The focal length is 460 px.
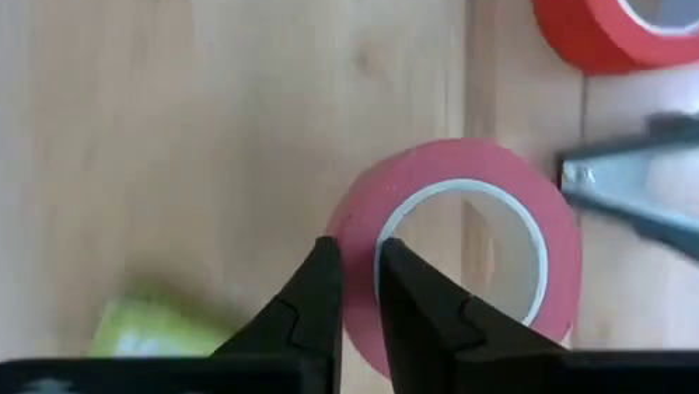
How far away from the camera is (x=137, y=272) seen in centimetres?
14.5

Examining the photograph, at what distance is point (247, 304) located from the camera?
15.3 cm

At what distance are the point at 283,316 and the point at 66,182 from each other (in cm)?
10.8

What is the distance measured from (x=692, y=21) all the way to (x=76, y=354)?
0.221 metres

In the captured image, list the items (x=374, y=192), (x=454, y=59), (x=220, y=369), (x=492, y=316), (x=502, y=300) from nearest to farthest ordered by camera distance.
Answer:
1. (x=220, y=369)
2. (x=492, y=316)
3. (x=374, y=192)
4. (x=502, y=300)
5. (x=454, y=59)

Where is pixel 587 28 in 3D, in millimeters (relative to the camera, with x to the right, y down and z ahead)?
(73, -52, 143)

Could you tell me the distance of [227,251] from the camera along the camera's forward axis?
0.150 m

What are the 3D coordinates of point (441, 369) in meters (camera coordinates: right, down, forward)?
(0.013, 0.024, 0.064)

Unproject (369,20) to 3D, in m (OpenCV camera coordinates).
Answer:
(0.006, -0.058, 0.148)

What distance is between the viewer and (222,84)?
14.2 centimetres

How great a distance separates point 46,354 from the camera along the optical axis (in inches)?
5.65

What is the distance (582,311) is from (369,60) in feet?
0.404

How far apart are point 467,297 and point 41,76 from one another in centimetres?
13.7

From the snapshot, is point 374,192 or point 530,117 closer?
point 374,192

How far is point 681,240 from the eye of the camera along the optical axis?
0.513 ft

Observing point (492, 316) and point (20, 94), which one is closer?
point (492, 316)

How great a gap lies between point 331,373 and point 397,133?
0.104m

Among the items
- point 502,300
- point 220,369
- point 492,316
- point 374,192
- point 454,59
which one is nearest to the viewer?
point 220,369

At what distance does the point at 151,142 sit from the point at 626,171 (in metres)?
0.155

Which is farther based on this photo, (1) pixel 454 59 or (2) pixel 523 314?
(1) pixel 454 59

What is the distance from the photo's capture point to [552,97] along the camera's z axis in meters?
0.163

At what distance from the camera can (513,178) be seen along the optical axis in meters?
0.115

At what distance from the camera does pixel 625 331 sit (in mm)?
182
